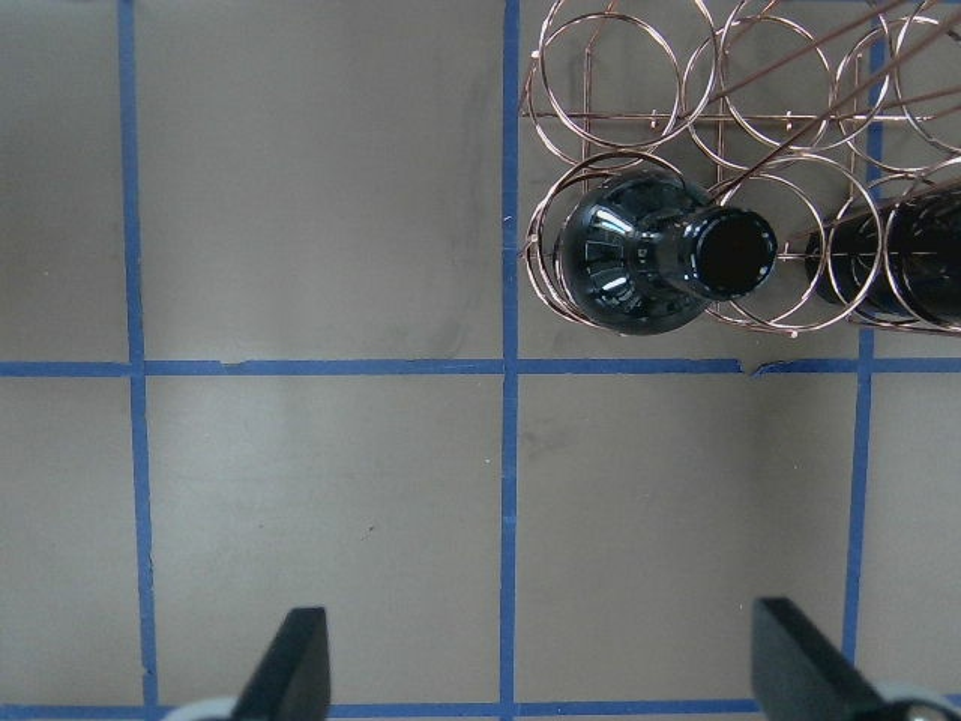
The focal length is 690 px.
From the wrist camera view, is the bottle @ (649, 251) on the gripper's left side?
No
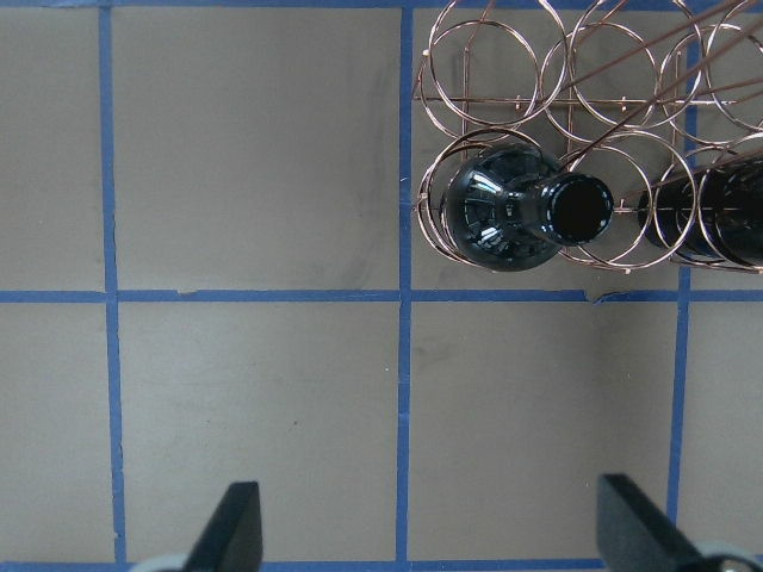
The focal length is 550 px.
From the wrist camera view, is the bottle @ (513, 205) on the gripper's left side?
No
